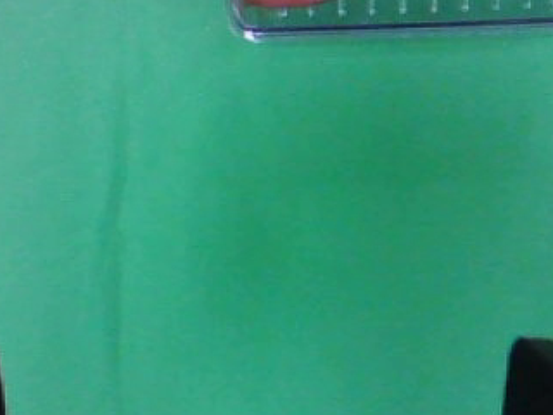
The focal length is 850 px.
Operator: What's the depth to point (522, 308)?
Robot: 31.4 centimeters
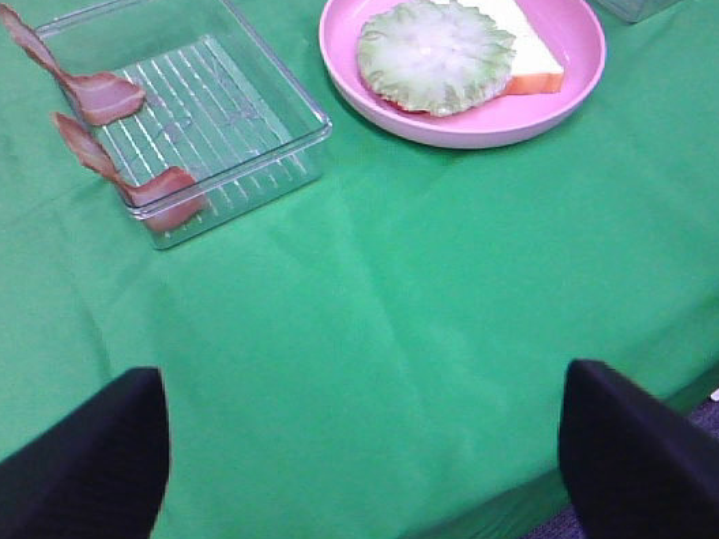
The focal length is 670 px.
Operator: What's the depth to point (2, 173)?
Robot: 45.0 centimeters
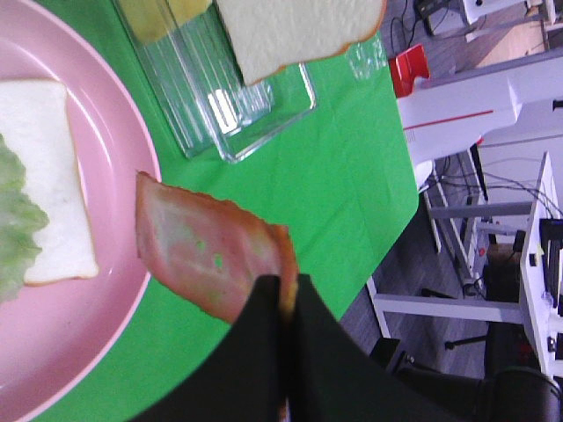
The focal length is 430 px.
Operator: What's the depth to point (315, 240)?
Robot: 44.4 centimeters
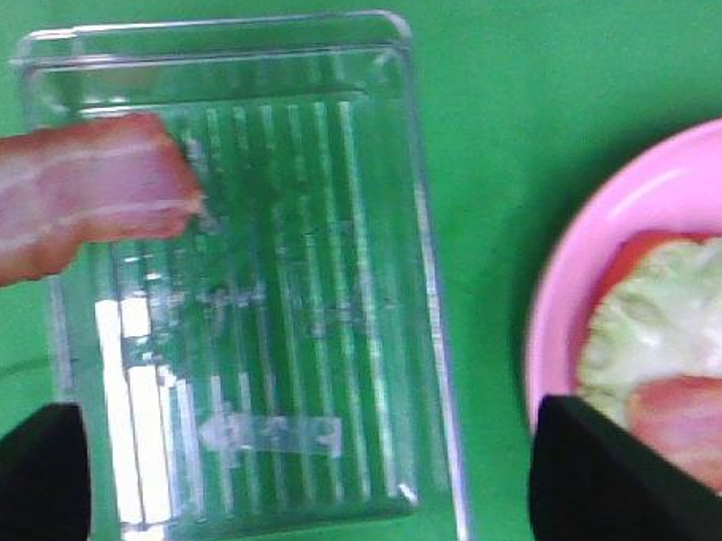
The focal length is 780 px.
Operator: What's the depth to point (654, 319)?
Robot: 31.0 centimeters
